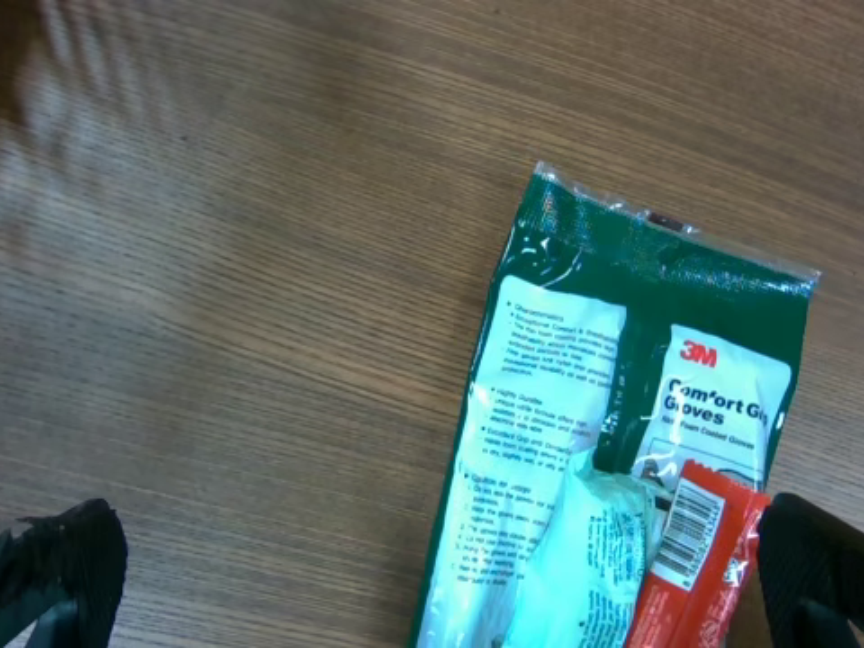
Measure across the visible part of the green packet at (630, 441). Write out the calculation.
Real size ≈ 12.8 cm
Edge pixels: (462, 400), (766, 475)
Apparent size = √((766 − 462)² + (475 − 400)²) = 313 px
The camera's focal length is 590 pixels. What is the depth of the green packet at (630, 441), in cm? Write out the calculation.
Distance from the camera = focal length × real size ÷ apparent size = 590 × 12.8 ÷ 313 = 24.1 cm
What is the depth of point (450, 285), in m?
0.237
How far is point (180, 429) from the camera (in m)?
0.215
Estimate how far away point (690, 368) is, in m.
0.232
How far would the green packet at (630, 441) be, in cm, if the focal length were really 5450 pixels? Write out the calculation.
Distance from the camera = focal length × real size ÷ apparent size = 5450 × 12.8 ÷ 313 = 222.9 cm
